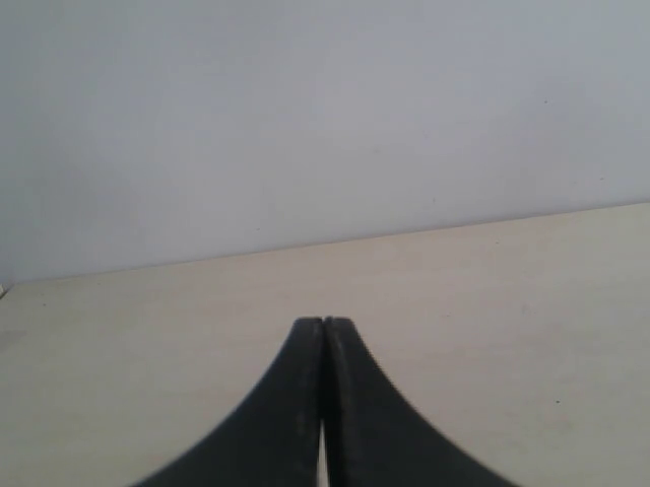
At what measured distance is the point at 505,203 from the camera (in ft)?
2.375

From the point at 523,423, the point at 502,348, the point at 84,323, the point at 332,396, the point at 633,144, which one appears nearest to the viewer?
the point at 332,396

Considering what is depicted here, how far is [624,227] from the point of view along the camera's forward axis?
2.199 feet

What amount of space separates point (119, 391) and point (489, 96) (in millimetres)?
548

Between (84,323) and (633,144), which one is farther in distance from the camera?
(633,144)

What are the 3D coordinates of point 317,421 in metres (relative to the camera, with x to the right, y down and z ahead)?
(-0.001, 0.031, 0.077)

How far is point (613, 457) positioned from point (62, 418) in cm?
44.8

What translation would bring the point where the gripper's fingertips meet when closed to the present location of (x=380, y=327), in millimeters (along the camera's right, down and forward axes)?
(58, 79, 401)

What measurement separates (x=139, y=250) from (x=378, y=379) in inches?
26.72

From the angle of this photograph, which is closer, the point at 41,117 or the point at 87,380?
the point at 87,380

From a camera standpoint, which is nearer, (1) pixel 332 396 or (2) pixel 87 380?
(1) pixel 332 396

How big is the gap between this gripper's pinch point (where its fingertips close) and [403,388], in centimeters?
34.3

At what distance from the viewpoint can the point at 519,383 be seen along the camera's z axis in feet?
1.400

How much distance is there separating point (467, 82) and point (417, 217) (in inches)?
7.72

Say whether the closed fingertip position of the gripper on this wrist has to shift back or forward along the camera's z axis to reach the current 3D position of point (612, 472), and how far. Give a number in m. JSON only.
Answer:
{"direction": "forward", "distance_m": 0.220}

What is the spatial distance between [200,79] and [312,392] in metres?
0.585

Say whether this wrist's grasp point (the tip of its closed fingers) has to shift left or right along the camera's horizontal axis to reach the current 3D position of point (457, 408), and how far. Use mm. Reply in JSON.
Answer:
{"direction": "right", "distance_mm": 107}

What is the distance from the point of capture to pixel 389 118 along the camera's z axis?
2.142 feet

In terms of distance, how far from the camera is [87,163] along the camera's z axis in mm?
649

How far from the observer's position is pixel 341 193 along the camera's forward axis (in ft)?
2.282

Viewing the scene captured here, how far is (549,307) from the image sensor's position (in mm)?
521

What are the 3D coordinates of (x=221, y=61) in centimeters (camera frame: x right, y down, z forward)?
(-12.2, -19.3, 60.5)

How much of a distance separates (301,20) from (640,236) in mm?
501

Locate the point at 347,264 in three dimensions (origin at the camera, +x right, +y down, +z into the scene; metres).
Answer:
(0.033, 0.057, 0.659)

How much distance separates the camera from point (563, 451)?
1.178 ft

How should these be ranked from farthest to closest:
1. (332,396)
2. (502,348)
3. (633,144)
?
(633,144)
(502,348)
(332,396)

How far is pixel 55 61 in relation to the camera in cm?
59.1
